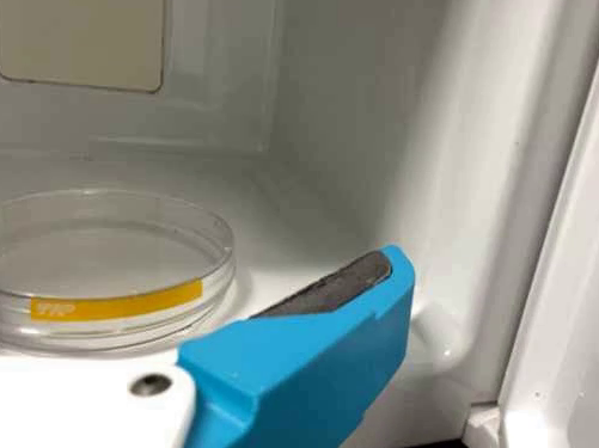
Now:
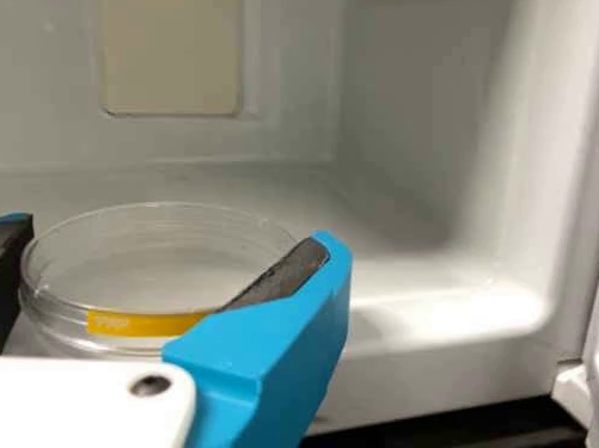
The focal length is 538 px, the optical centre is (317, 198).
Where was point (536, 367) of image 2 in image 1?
[449, 408]
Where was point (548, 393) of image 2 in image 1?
[459, 437]
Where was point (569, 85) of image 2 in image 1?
[506, 87]
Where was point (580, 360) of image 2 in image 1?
[495, 403]
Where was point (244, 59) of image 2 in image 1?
[170, 31]
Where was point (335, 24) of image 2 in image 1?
[274, 1]
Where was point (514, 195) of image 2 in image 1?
[439, 209]
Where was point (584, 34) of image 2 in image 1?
[526, 27]
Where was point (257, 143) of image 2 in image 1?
[182, 127]
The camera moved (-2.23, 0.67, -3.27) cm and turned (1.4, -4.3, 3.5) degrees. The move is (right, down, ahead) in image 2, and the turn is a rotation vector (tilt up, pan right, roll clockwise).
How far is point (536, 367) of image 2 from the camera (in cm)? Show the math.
In image 1: (449, 408)
Lens distortion: small
Without the rotation = (449, 408) rotated by (-1.4, 4.3, -3.5) degrees = (508, 418)
Shift in y = 418 - 367 = 51 px
Pixels from centre = 418 - 198 = 220 px
Depth = (focal length * move down - pixels from centre * move ahead) / shift = (538 * 0.67 - 220 * (-3.27)) / 51 = (360.46 - (-719.4)) / 51 = 1079.86 / 51 = 21.2 cm
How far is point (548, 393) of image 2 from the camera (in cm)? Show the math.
In image 1: (459, 437)
Lens distortion: small
Without the rotation = (459, 437) rotated by (-1.4, 4.3, -3.5) degrees = (520, 448)
Shift in y = 448 - 393 = 55 px
Pixels from centre = 448 - 198 = 250 px
Depth = (focal length * move down - pixels from centre * move ahead) / shift = (538 * 0.67 - 250 * (-3.27)) / 55 = (360.46 - (-817.5)) / 55 = 1177.96 / 55 = 21.4 cm
